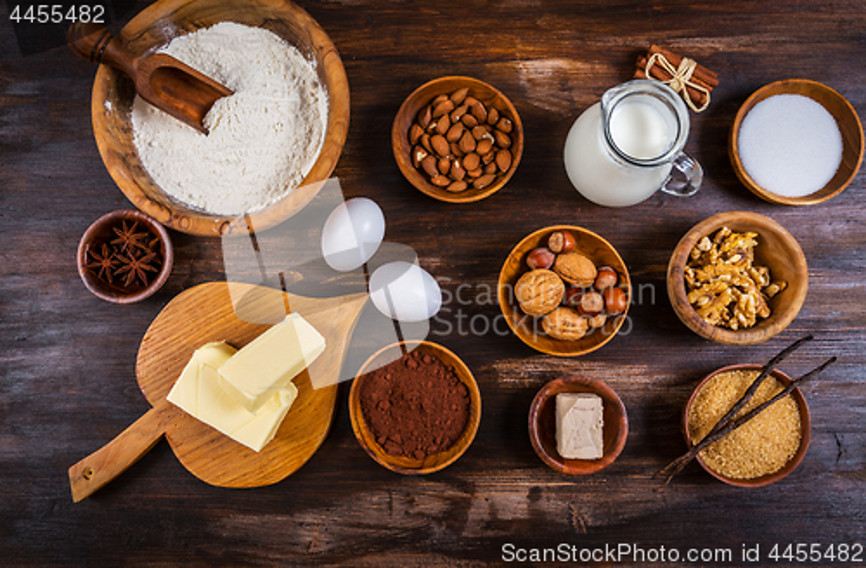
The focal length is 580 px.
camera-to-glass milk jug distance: 41.9 centimeters
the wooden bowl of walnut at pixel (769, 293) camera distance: 46.9 centimeters
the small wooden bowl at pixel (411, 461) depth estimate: 46.8 centimeters
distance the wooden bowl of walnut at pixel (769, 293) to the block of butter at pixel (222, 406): 44.6 centimeters
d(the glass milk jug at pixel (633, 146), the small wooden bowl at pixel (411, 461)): 29.6 centimeters
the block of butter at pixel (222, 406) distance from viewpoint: 45.4 centimeters
